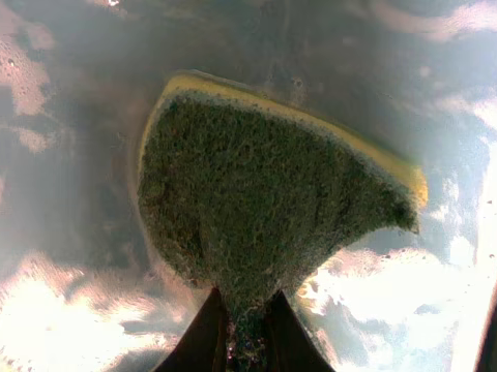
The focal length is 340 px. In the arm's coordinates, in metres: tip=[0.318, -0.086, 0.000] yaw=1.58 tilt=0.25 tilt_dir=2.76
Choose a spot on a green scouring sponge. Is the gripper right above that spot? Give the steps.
Green scouring sponge: pixel (267, 186)
Spot straight below the gripper: (242, 305)
Offset right in the picture ~ 0.005 m
Offset up in the picture ~ 0.036 m
Picture right, in the arm's axes = (cos(yaw), sin(yaw)) = (cos(1.58), sin(1.58)) = (-0.009, 1.000)
Picture up, in the arm's axes = (-sin(yaw), cos(yaw)) = (-1.000, -0.009)
Move = offset right * picture right + offset up * picture up = 0.005 * (-0.009, 1.000) + 0.036 * (-1.000, -0.009) = (-0.036, 0.005) m
New position = tip + move = (0.318, -0.086) + (-0.036, 0.005) = (0.282, -0.081) m
Length of the move = sqrt((-0.036)**2 + 0.005**2) = 0.036 m
Lined up (within 0.02 m)? 0.036 >= 0.02, so no
